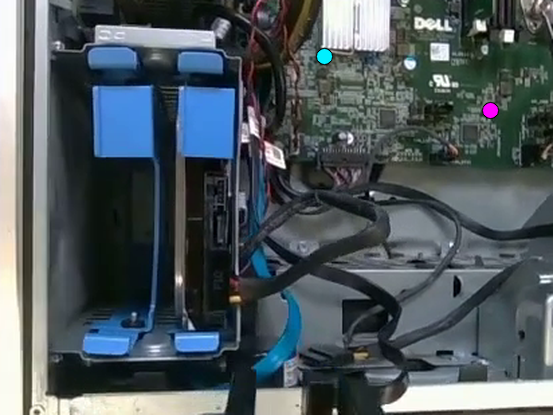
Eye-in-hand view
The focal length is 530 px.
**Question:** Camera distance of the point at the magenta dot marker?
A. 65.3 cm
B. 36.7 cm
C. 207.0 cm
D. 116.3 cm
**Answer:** B

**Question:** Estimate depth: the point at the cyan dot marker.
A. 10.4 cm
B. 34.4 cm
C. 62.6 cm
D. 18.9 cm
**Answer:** B

